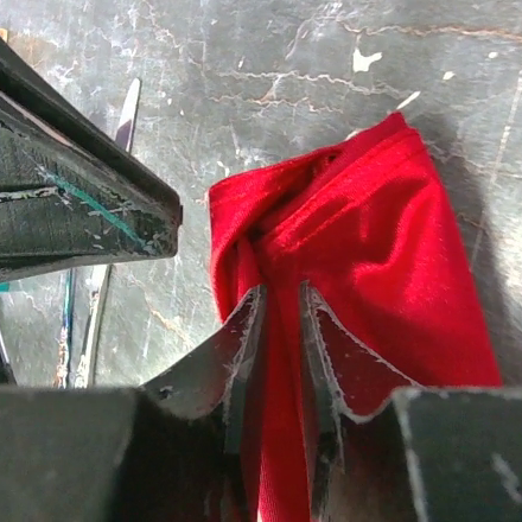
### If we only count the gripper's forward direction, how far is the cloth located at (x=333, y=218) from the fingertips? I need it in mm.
Approx. 21mm

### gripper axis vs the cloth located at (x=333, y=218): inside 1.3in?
Yes

